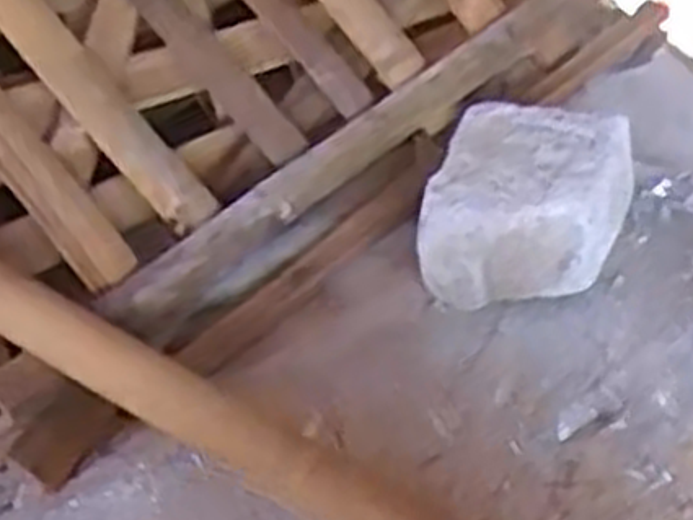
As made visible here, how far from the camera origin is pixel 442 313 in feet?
2.692

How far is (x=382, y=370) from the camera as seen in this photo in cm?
79.0

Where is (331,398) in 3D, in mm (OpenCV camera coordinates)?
(-8, 85, 779)

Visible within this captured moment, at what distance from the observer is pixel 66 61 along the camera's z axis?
2.897 ft

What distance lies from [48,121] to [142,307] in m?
0.144

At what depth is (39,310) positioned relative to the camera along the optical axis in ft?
2.540

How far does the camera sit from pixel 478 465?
733mm

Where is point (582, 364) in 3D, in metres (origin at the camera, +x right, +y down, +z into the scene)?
(0.146, 0.065, 0.765)

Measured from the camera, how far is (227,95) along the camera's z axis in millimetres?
899

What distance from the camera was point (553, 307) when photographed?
80.4 centimetres

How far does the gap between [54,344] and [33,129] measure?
152mm

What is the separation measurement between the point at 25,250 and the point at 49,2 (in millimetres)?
202

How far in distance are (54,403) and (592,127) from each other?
37.2 centimetres

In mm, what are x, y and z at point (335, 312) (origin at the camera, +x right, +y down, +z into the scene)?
(-6, 34, 843)

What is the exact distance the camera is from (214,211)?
0.824 metres

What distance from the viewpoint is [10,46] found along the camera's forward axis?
0.899 metres

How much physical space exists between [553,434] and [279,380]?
178 mm

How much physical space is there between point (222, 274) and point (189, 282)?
0.028 metres
